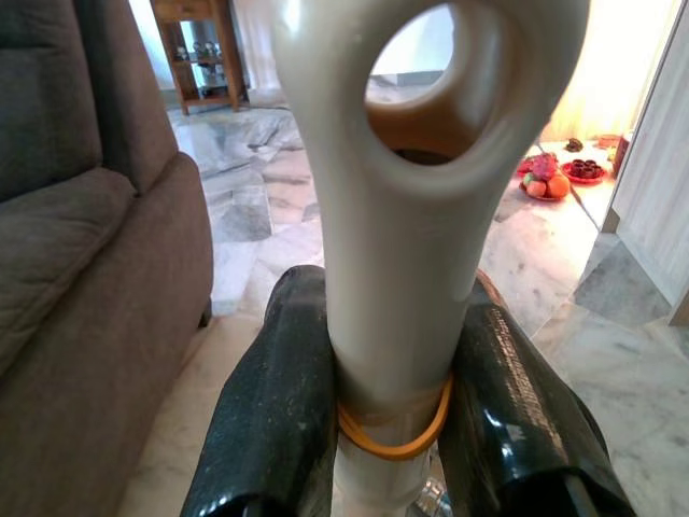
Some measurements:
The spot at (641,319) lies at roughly 102.9 cm from the camera.
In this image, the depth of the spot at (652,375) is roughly 90.8 cm.
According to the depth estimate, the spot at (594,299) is 108.8 cm from the camera.
